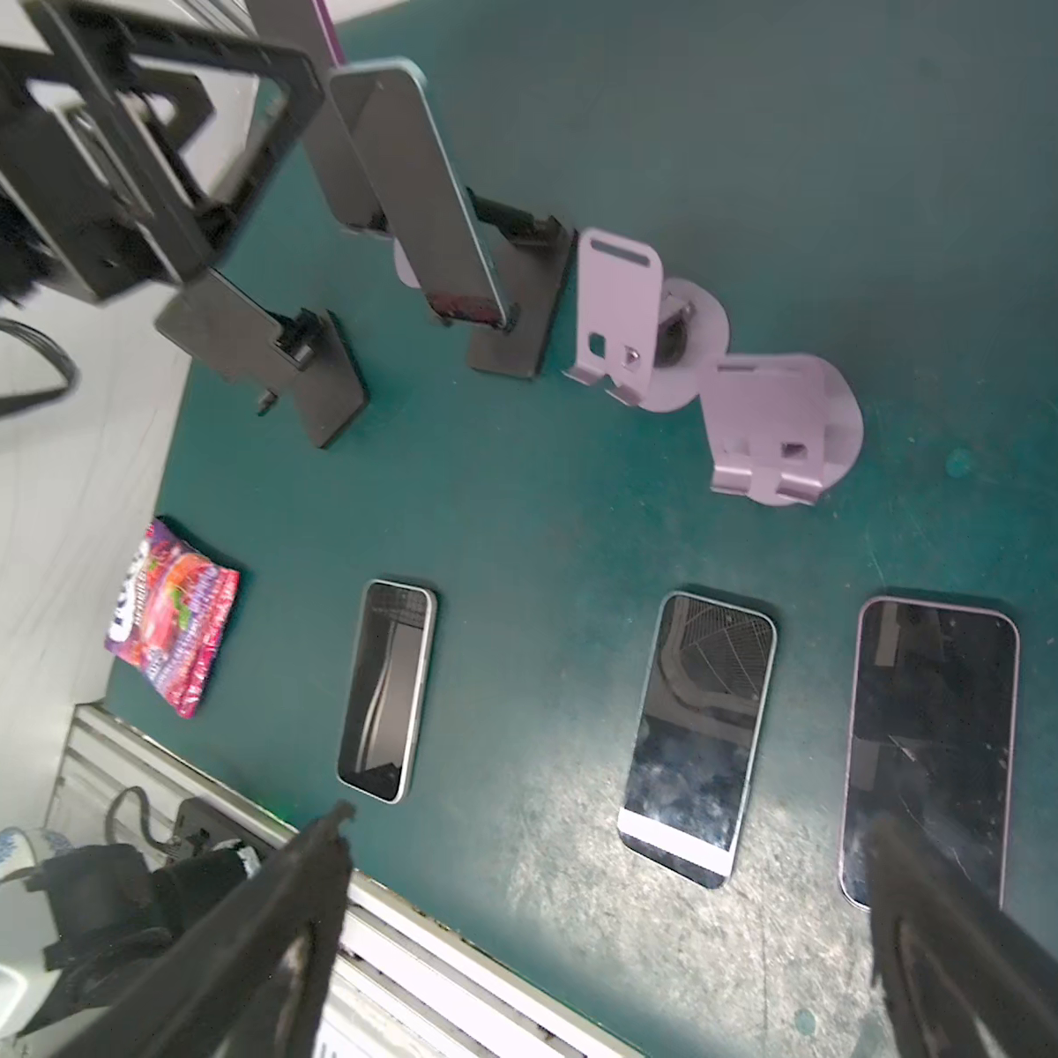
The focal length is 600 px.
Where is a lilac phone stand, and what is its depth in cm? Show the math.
Position in the image: (649, 321)
Edges: (619, 400), (661, 266)
Span in pixels = √((661 − 619)² + (400 − 266)²) = 140 px
Real span ≈ 7.6 cm
Distance from the camera = focal length × real span ÷ span in pixels = 600 × 7.6 ÷ 140 = 32.6 cm
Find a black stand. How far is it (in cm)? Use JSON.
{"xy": [249, 343], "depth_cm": 47.7}
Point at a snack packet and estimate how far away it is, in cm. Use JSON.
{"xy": [179, 589], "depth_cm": 55.3}
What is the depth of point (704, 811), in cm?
34.0
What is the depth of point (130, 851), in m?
0.410
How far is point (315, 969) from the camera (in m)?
0.085
